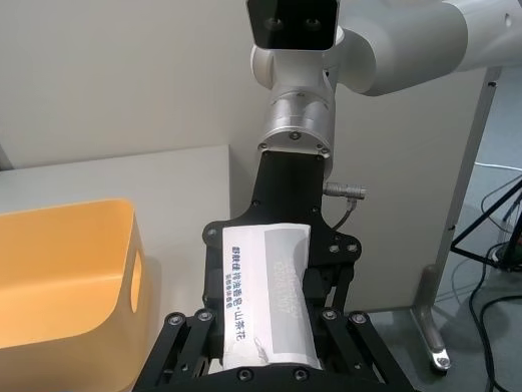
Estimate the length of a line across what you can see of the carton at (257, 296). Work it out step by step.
Actual span ≈ 3.0 cm
Edge pixels: (224, 297), (304, 296)
Span in pixels = √((304 - 224)² + (297 - 296)²) = 80 px
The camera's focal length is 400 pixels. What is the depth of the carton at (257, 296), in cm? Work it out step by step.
Depth = focal length · actual span / span in pixels = 400 · 3.0 / 80 = 15.0 cm
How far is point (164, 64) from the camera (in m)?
0.762
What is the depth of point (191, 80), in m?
0.789
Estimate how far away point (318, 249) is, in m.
0.212
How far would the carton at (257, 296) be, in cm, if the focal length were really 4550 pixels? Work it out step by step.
Depth = focal length · actual span / span in pixels = 4550 · 3.0 / 80 = 170.6 cm
